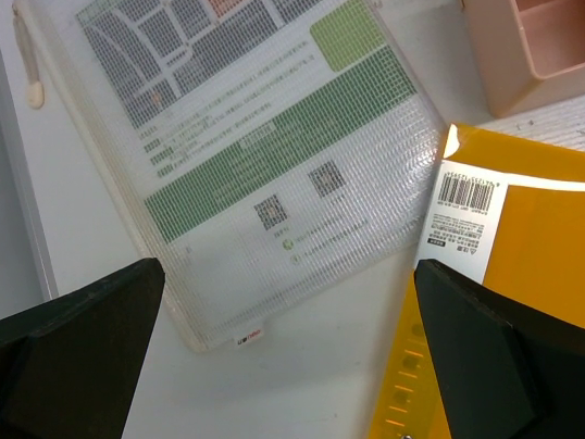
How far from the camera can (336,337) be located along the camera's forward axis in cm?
29.2

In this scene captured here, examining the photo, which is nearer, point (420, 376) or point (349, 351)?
point (420, 376)

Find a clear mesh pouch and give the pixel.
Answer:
[248,140]

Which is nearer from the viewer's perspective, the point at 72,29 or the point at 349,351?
the point at 349,351

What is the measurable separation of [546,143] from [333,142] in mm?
130

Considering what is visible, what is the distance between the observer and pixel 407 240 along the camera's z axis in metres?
0.28

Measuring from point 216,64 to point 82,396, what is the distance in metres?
0.26

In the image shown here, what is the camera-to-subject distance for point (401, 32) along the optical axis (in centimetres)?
27.7

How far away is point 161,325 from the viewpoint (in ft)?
1.06

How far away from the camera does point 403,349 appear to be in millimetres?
265

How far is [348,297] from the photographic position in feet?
0.95

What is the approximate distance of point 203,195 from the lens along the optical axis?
0.31m

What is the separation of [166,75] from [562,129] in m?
0.27

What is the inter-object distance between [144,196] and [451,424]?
0.27 m

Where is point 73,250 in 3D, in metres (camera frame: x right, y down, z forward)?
(-0.176, 0.025, 0.344)

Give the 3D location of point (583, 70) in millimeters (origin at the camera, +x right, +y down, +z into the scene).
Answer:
(128, -66, 182)

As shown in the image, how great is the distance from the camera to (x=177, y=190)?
0.32 meters

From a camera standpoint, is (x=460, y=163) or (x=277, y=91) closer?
(x=460, y=163)
